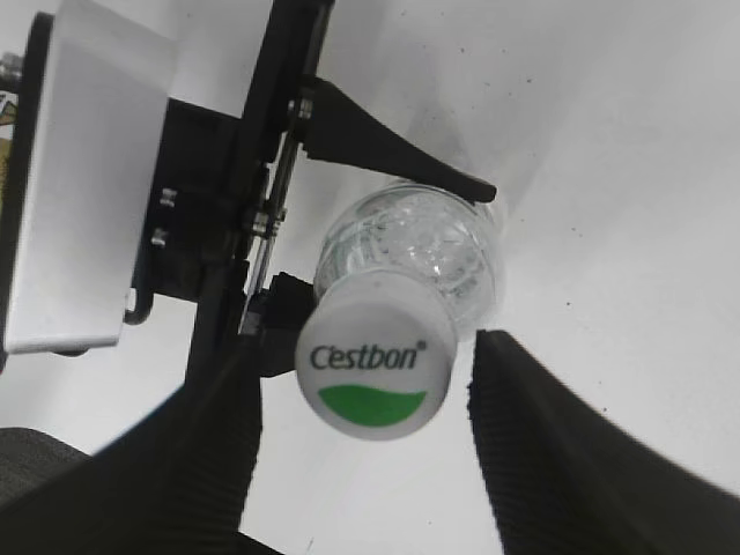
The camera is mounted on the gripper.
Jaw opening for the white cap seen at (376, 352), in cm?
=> 2.9 centimetres
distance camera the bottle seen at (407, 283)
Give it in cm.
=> 11.1 centimetres
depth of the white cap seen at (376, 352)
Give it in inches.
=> 4.1 inches
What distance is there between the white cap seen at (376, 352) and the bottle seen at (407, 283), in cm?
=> 1.5 centimetres
